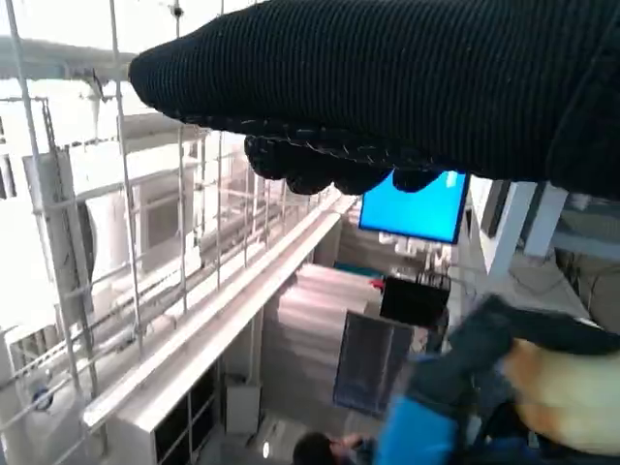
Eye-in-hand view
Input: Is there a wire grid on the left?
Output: Yes, there is.
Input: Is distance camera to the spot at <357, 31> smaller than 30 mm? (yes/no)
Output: No
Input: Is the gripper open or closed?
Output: I can't tell, because no gripper jaws are clearly visible, only a black-gloved hand at the top.
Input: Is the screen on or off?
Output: On, showing blue
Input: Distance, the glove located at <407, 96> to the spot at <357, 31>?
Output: Roughly 13 mm
